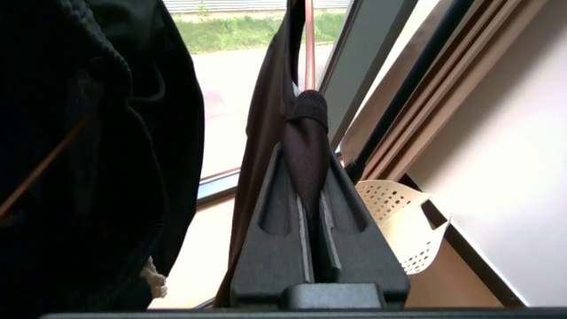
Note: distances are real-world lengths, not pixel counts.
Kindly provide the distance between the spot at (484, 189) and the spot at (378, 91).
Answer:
59.8 centimeters
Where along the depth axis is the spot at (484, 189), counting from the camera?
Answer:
114.3 centimeters
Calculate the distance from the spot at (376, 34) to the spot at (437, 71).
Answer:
31.1 centimeters
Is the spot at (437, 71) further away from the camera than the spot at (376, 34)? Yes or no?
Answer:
yes
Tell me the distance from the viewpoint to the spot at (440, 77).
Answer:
93.2 centimeters
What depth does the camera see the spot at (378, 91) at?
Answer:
103.1 centimeters
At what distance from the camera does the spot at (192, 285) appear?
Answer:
106.8 centimeters
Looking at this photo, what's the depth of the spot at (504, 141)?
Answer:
102.7 centimeters
